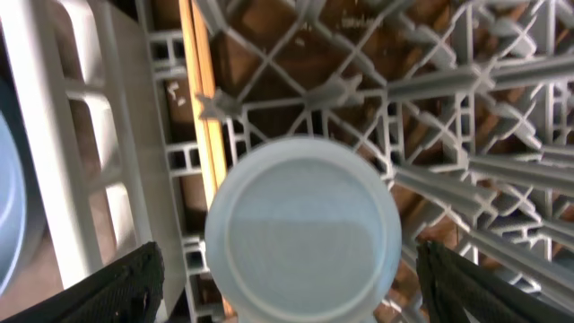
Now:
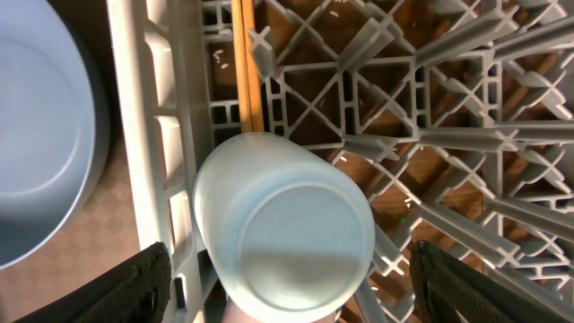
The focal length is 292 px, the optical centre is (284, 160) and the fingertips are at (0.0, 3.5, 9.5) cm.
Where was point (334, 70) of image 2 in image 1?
[301, 106]
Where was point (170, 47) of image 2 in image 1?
[109, 102]
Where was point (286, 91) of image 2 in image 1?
[251, 132]
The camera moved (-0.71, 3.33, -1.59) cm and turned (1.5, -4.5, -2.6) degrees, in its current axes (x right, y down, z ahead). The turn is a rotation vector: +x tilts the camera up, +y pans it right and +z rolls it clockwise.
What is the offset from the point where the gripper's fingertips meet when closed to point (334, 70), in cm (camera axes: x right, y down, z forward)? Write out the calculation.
Same point in image 1: (301, 106)
Lens distortion: small
Without the rotation = (301, 106) rotated by (-1.5, 4.5, 2.6) degrees = (326, 115)
Shift in y = 115 - 70 = 45 px
Pixels from centre = 115 - 160 = -45 px
Depth = (focal length * move down - pixels from centre * move ahead) / shift = (292 * 3.33 - (-45) * (-1.59)) / 45 = (972.36 - 71.55) / 45 = 900.81 / 45 = 20.0 cm
Right of the camera = (x - centre x) * depth / focal length = (334 - 284) * 20.0 / 292 = 3.4 cm
Down from the camera = (y - centre y) * depth / focal length = (70 - 160) * 20.0 / 292 = -6.2 cm
Offset = (right, down, depth) - fingertips = (3.4, -6.2, 20.0) - (0.0, 3.5, 9.5) = (3.4, -9.7, 10.5) cm
Would the fingertips close on that exact spot? no
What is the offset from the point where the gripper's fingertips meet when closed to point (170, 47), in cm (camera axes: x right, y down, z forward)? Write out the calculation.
Same point in image 1: (109, 102)
Lens distortion: small
Without the rotation = (109, 102) rotated by (-1.5, 4.5, 2.6) degrees = (142, 105)
Shift in y = 105 - 47 = 58 px
Pixels from centre = 105 - 160 = -55 px
Depth = (focal length * move down - pixels from centre * move ahead) / shift = (292 * 3.33 - (-55) * (-1.59)) / 58 = (972.36 - 87.45) / 58 = 884.91 / 58 = 15.3 cm
Right of the camera = (x - centre x) * depth / focal length = (170 - 284) * 15.3 / 292 = -6.0 cm
Down from the camera = (y - centre y) * depth / focal length = (47 - 160) * 15.3 / 292 = -5.9 cm
Offset = (right, down, depth) - fingertips = (-6.0, -5.9, 15.3) - (0.0, 3.5, 9.5) = (-6.0, -9.4, 5.8) cm
Would the fingertips close on that exact spot? no
